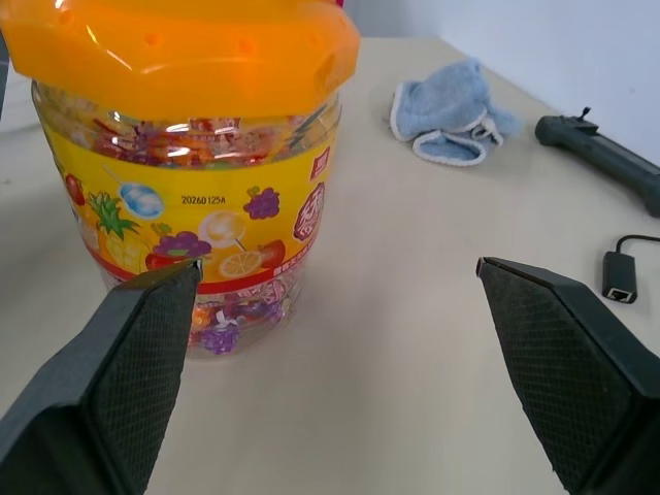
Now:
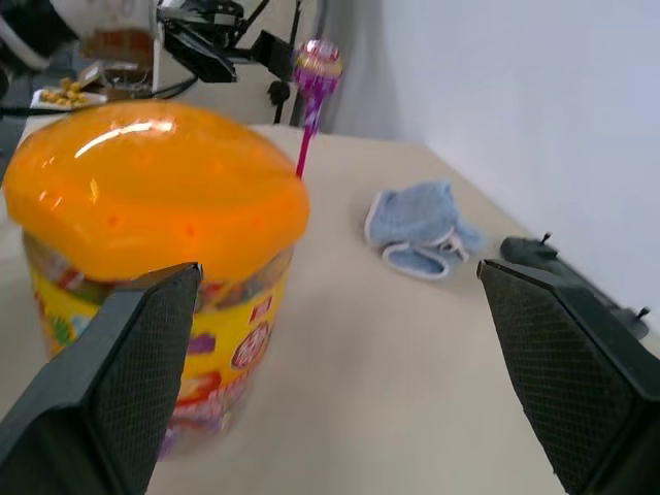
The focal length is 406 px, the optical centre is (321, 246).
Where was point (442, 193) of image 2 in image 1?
[473, 70]
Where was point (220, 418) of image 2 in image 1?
[280, 304]
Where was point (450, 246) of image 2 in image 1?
[483, 131]
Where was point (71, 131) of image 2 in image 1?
out of view
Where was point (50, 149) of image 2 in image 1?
out of view
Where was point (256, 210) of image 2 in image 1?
[312, 26]
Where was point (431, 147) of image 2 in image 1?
[445, 39]
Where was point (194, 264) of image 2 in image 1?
on the gripper
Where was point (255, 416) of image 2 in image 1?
[313, 305]
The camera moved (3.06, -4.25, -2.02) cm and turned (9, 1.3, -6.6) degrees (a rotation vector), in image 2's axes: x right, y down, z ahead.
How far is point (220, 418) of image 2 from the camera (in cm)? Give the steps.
Match in image 1: (280, 304)
Lens distortion: small
Without the rotation = (280, 304) rotated by (-9, -1.3, 6.6) degrees = (259, 365)
Disparity in y = 365 - 418 = -53 px
Pixels from centre = 365 - 246 = 119 px
Depth = (focal length * move down - pixels from centre * move ahead) / disparity = (406 * (-4.25) - 119 * (-2.02)) / (-53) = (-1725.5 - (-240.38)) / (-53) = -1485.12 / (-53) = 28.0 cm
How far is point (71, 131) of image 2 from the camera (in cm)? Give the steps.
Match in image 1: out of view, so can't triangulate
Depth ~ 18.3 cm
